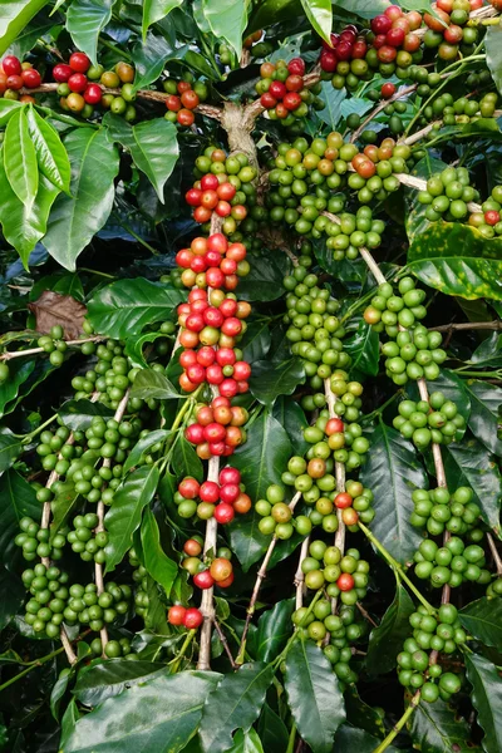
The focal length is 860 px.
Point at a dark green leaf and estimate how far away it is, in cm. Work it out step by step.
Location: (393, 490)
Opposite edges: (384, 424), (400, 561)
Span in the image = sqrt((400 - 384)^2 + (561 - 424)^2) = 138 px
True span ≈ 10.6 cm
Distance = focal length * true span / span in the image = 860 * 10.6 / 138 = 66.1 cm
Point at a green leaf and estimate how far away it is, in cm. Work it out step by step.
Location: (84, 196)
Opposite edges: (64, 266), (101, 129)
Span in the image = sqrt((101 - 64)^2 + (266 - 129)^2) = 142 px
True span ≈ 10.7 cm
Distance = focal length * true span / span in the image = 860 * 10.7 / 142 = 64.8 cm
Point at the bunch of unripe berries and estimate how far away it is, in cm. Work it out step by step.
Location: (423, 662)
Opposite edges: (424, 699), (443, 604)
Span in the image = sqrt((443 - 424)^2 + (699 - 604)^2) = 97 px
True span ≈ 6.8 cm
Distance = focal length * true span / span in the image = 860 * 6.8 / 97 = 60.3 cm
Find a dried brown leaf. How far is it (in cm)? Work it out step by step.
Location: (58, 314)
Opposite edges: (28, 304), (82, 324)
Span in the image = sqrt((82 - 28)^2 + (324 - 304)^2) = 58 px
True span ≈ 5.3 cm
Distance = focal length * true span / span in the image = 860 * 5.3 / 58 = 78.6 cm
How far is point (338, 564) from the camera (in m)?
0.623
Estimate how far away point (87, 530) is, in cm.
69.6
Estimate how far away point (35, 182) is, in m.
0.618
